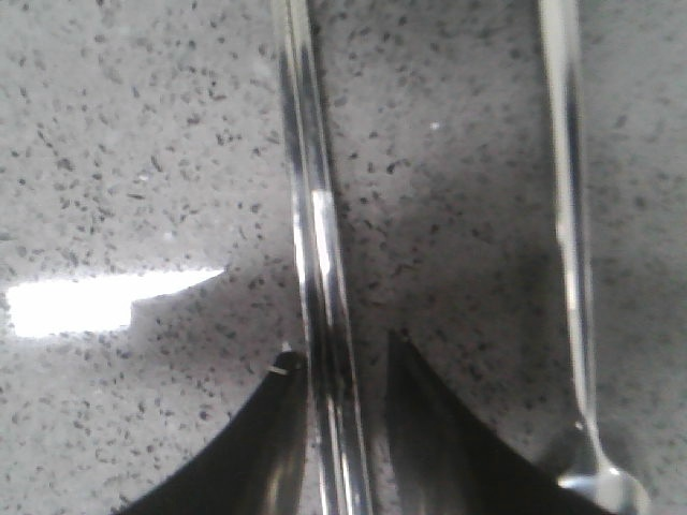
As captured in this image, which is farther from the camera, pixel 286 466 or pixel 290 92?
pixel 290 92

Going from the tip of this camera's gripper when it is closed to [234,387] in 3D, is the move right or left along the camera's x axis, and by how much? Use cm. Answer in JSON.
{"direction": "left", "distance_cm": 3.0}

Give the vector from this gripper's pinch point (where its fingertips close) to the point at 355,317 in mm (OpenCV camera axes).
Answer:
(1, -14, 17)

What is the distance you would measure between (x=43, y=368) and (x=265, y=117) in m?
0.083

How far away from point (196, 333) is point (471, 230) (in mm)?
73

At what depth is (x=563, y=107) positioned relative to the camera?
12.7cm

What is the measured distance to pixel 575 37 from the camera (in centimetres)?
12.5

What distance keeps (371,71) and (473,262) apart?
53mm

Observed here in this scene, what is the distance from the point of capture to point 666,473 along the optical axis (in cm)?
14.4

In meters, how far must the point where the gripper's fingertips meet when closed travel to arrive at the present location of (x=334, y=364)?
0.019

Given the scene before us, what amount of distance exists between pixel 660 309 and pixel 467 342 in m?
0.050

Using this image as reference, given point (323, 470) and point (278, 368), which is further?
point (323, 470)

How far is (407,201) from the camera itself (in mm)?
130

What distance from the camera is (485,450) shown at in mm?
74

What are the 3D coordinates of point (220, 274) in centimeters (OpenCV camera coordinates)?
(-3.0, 0.7, 13.1)

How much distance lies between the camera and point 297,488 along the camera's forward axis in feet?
0.326

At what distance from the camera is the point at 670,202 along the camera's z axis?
0.434 feet

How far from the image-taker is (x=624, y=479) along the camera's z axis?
140 mm

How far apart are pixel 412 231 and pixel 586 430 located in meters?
0.071

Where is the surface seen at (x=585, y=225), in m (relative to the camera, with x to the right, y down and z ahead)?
(0.061, -0.005, 0.132)

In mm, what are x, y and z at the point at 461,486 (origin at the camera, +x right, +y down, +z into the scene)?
(15, 30, 66)

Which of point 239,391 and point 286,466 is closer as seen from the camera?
point 286,466

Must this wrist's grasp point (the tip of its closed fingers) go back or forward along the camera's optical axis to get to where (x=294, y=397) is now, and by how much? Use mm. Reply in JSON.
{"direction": "back", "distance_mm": 23}

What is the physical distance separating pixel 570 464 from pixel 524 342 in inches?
1.41

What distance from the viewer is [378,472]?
14.1 cm
